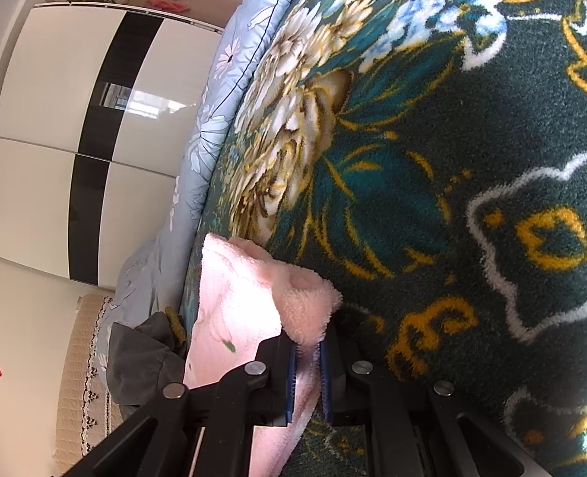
The z-distance from the camera to pixel [242, 440] is 4.7 centimetres.
The camera's distance to pixel [472, 333] comes out to 6.4 centimetres.
From where the picture was taken, pixel [262, 167] is about 26.9 centimetres away.
Pixel [423, 47] sits 9.9 centimetres from the camera.
Of pixel [515, 230] and pixel [384, 173], the one sitting further away is pixel [384, 173].
Relative to the camera, pixel [123, 359] sits at a depth of 41.2 centimetres.
Pixel [472, 333] lies at a distance from pixel [262, 167] of about 24.5 centimetres.
The segment joining pixel [515, 230] and pixel [423, 47] has a length of 10.6 centimetres.
